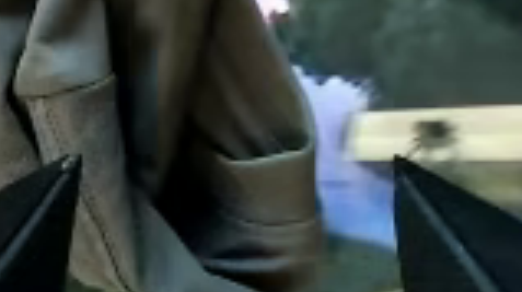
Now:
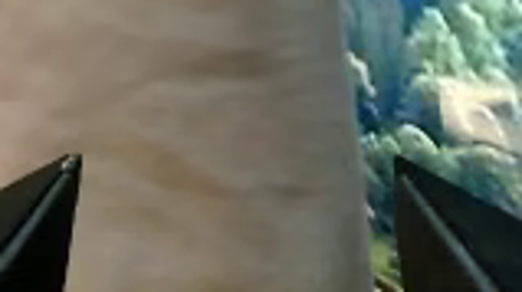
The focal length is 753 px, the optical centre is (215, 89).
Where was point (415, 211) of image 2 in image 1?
on the gripper
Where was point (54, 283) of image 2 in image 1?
on the gripper
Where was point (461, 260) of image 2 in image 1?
on the gripper
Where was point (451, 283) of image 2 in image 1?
on the gripper
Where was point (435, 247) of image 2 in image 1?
on the gripper
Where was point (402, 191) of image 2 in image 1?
on the gripper
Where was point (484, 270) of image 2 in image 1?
on the gripper
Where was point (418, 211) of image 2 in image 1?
on the gripper
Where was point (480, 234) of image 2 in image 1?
on the gripper
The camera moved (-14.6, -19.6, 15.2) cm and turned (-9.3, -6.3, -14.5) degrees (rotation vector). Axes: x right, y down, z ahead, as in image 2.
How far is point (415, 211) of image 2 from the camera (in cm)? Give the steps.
Same point in image 1: it moves with the camera, so can't triangulate
Depth by eye ≈ 14.7 cm
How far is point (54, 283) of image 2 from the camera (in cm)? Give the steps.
Same point in image 1: it moves with the camera, so can't triangulate
Depth by eye ≈ 15.4 cm
